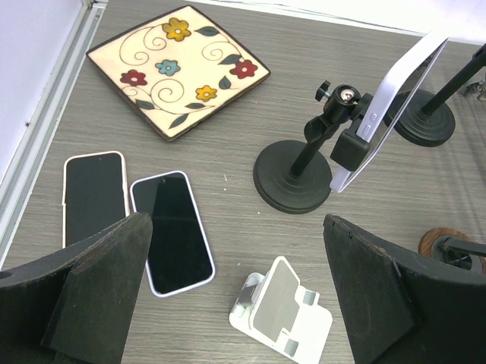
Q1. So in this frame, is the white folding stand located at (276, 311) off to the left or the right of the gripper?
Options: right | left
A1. right

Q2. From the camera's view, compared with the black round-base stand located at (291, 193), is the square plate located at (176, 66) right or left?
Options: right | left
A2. left

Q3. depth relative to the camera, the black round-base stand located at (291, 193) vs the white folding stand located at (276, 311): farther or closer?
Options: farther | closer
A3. farther

